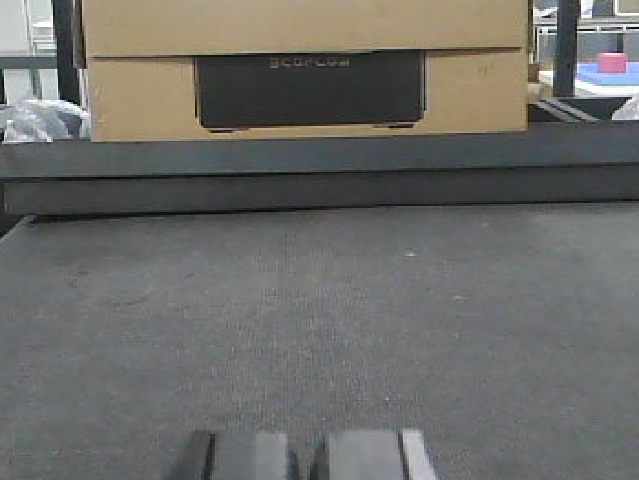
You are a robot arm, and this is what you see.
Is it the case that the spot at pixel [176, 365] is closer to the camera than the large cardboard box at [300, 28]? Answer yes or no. Yes
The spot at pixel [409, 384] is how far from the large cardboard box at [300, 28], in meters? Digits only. 0.558
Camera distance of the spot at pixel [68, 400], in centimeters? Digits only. 54.3
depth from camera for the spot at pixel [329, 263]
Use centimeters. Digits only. 77.6
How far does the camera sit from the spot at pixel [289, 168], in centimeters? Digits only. 90.8
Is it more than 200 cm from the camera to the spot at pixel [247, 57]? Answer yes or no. No
